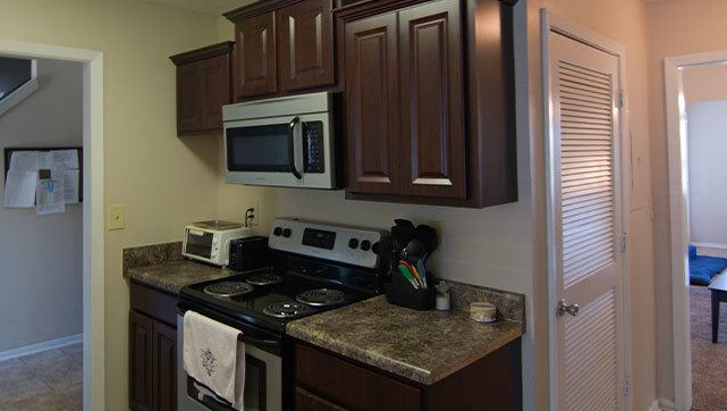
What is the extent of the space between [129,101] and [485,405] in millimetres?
2425

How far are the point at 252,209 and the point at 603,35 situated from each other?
2054 mm

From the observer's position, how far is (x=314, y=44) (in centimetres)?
215

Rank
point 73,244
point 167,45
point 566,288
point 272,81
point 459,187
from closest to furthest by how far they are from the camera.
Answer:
point 459,187, point 566,288, point 272,81, point 167,45, point 73,244

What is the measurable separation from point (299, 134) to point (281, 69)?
35 cm

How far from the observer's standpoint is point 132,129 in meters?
2.90

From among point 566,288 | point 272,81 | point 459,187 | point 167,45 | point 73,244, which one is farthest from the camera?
point 73,244

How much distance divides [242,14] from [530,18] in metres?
1.33

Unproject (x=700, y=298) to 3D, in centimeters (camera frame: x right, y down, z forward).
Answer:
(345, 94, 509)

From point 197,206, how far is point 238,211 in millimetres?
264

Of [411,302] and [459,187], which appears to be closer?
[459,187]

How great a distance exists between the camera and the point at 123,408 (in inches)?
113

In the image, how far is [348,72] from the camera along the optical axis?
6.51 ft

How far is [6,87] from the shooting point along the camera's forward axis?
13.0 feet

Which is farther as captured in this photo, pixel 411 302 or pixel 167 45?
pixel 167 45

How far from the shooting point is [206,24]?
10.5 ft

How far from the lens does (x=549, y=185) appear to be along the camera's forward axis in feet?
6.17

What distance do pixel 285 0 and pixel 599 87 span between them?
1.43 metres

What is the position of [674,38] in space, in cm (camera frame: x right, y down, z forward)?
(171, -92, 279)

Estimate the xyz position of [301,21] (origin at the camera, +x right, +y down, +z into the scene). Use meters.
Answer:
(-0.26, -0.77, 2.19)

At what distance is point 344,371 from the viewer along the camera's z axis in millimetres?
1619

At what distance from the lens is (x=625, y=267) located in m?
2.46
